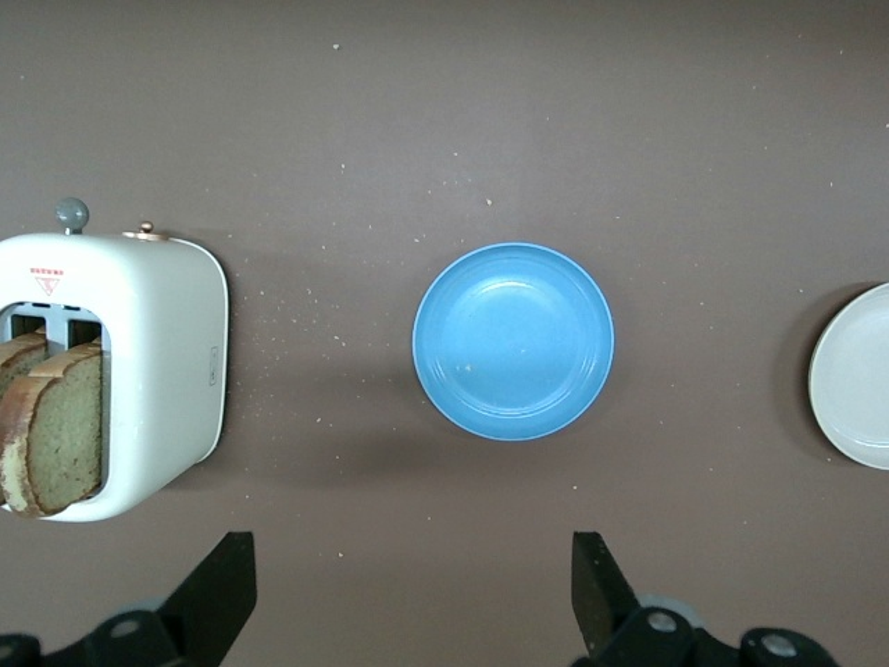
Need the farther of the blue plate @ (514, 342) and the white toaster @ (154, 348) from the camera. the blue plate
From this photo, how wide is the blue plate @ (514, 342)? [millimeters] 198 millimeters
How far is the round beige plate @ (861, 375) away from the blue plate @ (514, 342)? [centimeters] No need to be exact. 36 centimeters
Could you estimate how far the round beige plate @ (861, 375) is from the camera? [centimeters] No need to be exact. 55 centimeters
